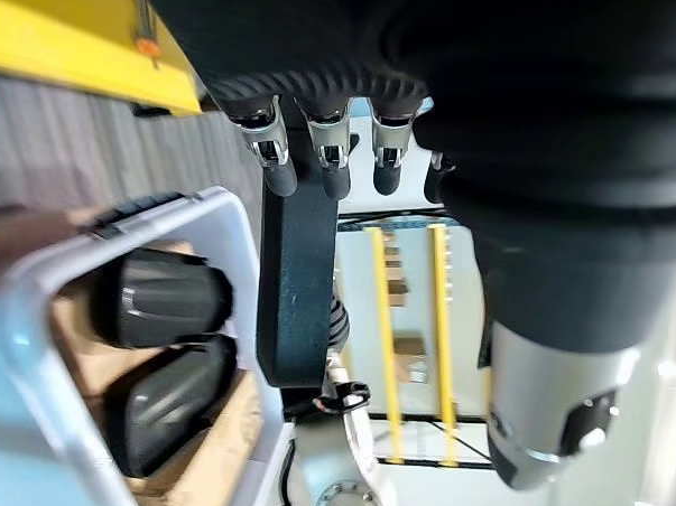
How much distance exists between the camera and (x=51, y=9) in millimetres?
540

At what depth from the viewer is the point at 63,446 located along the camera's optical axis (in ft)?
0.958

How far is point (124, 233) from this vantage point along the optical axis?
1.067 feet

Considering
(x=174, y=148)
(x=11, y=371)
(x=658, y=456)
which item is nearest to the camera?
(x=11, y=371)

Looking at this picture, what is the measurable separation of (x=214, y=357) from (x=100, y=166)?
50.4 centimetres

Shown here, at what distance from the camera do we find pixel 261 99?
10.3cm

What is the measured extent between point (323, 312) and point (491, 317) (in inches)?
7.21

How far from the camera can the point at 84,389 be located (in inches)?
15.08

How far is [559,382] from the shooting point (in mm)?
66

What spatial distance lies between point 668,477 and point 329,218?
255.6 cm

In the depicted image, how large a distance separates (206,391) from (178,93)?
2.058 ft

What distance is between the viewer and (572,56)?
1.74 inches

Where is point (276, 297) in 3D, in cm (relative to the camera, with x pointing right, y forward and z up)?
(-4.1, 23.5, -3.0)

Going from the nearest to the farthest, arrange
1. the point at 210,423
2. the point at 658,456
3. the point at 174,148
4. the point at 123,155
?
the point at 210,423, the point at 123,155, the point at 174,148, the point at 658,456

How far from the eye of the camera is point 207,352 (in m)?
0.562

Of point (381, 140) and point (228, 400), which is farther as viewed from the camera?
point (228, 400)

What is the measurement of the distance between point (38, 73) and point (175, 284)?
353 mm

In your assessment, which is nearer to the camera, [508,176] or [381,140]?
[508,176]

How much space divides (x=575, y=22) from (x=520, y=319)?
0.156 feet

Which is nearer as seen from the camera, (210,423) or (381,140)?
(381,140)

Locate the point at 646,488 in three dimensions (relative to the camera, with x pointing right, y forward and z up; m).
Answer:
(1.719, 1.815, -1.317)

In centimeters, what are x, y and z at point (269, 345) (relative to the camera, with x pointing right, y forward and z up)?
(-4.8, 24.9, -6.6)

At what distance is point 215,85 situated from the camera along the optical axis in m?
0.088
